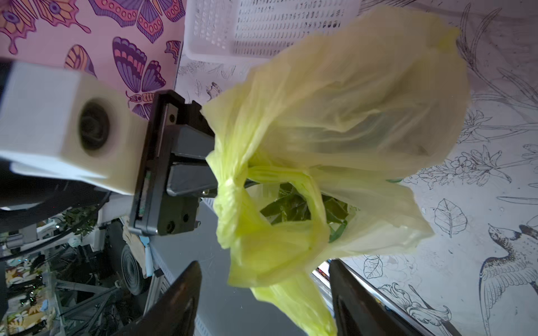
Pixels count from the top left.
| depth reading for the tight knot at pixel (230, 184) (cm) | 9 |
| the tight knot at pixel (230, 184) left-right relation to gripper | left |
